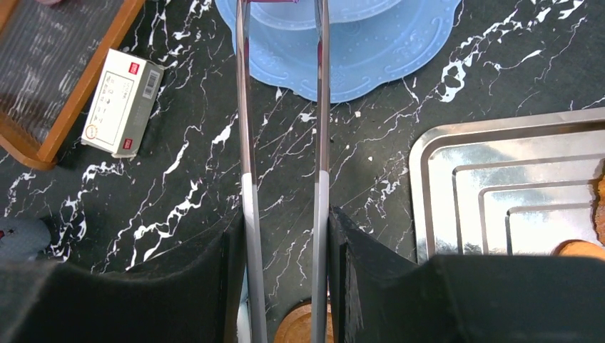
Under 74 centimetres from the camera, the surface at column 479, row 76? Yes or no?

yes

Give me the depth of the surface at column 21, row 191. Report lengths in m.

0.424 metres or so.

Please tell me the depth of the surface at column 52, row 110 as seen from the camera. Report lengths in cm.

The camera is 40.5 centimetres from the surface at column 52, row 110.

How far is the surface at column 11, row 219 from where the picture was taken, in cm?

It's 37.7 centimetres away.

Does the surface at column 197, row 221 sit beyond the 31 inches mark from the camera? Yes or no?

no

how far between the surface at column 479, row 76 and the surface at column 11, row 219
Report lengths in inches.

22.0 inches

